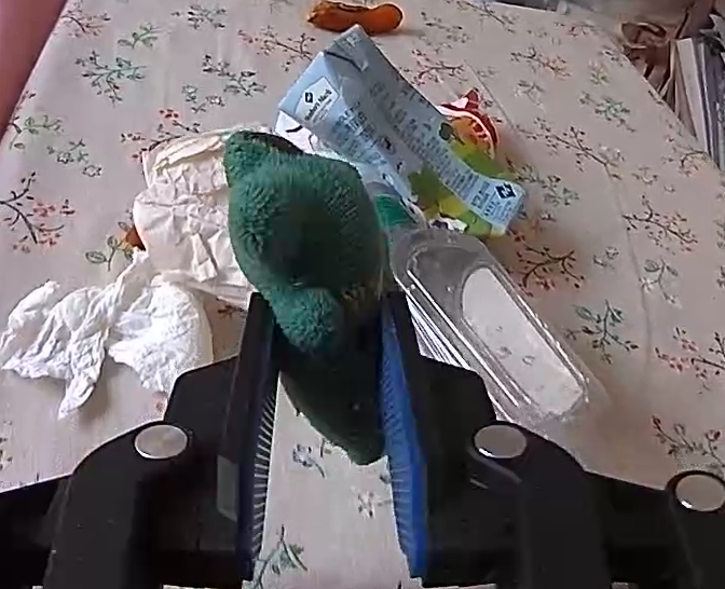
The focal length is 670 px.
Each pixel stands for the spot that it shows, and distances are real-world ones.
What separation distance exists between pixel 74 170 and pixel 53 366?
125 millimetres

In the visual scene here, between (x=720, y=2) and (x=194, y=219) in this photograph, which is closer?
(x=194, y=219)

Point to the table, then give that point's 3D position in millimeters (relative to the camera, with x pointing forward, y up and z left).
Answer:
[647,233], at (396, 32, -181)

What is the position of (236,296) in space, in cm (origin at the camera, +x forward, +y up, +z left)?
(27.0, -0.1, 5.1)

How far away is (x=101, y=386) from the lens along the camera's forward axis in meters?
0.245

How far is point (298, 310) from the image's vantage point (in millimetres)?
114

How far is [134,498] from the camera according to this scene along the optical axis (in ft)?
0.240

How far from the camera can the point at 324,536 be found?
0.228m

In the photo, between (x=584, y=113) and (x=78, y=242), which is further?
(x=584, y=113)

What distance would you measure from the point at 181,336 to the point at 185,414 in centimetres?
16.9

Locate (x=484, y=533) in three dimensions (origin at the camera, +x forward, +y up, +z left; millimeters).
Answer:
(76, -29, -15)

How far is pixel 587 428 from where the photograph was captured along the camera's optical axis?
286 millimetres

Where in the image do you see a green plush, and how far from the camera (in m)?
(313,244), 0.113 m

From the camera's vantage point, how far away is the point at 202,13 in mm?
455

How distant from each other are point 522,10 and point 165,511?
61.1 centimetres

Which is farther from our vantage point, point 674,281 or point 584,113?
point 584,113

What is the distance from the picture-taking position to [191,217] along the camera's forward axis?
0.263 m

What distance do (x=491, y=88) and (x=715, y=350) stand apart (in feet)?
0.847

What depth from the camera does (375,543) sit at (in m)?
0.230
